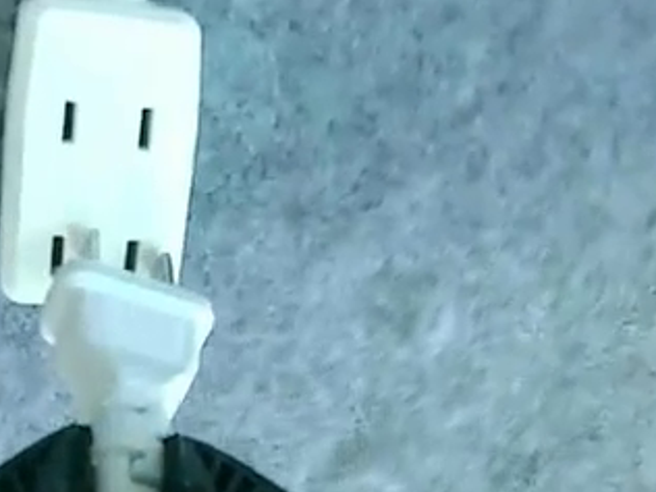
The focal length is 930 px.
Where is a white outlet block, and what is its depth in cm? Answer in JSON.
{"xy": [100, 169], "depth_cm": 17.4}
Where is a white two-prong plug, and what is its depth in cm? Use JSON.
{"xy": [123, 347], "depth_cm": 12.8}
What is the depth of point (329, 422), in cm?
21.7
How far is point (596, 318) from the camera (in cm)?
22.2
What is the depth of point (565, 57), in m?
0.198
